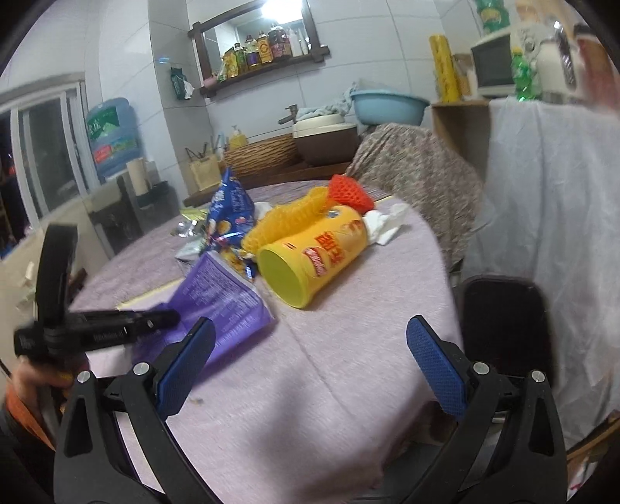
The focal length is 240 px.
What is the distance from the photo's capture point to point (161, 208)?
104.8cm

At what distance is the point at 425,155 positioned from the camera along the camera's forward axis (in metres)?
0.767

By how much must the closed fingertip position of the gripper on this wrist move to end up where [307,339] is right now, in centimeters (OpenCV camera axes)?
(-0.4, 4.4, 7.7)

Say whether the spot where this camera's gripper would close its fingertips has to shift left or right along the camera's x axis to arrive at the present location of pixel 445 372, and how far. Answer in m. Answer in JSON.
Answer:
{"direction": "right", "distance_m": 0.049}

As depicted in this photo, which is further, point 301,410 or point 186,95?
point 186,95

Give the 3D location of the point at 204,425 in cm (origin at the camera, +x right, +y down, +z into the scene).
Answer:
(-8.6, 14.0, 13.9)

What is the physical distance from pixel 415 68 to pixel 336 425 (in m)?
1.479

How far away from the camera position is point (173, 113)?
926 mm

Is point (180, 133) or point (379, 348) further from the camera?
point (180, 133)

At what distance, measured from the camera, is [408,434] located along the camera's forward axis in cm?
12.3

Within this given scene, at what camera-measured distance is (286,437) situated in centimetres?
12.8

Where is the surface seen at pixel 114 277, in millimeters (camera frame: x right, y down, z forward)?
(-459, 64, 414)

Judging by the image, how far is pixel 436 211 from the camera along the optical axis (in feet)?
2.819

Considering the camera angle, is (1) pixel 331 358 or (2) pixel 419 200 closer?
(1) pixel 331 358

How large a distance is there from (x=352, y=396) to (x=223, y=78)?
1.481 metres

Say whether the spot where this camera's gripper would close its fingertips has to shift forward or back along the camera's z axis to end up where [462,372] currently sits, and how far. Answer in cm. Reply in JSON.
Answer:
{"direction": "back", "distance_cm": 6.6}

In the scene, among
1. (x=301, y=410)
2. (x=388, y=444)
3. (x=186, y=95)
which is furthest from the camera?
(x=186, y=95)

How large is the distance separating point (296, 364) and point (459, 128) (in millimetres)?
1437

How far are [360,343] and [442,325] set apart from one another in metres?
0.077

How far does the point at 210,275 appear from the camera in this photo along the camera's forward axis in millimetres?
244

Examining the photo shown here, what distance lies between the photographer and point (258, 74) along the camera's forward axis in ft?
3.481

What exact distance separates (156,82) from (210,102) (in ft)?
1.470

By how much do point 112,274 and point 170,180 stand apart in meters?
0.785

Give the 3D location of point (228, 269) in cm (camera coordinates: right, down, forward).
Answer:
(-8.9, 2.1, 24.6)

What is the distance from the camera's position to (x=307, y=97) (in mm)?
1121

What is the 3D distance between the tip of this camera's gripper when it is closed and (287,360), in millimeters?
86

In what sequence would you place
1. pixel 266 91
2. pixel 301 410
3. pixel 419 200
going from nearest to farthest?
1. pixel 301 410
2. pixel 419 200
3. pixel 266 91
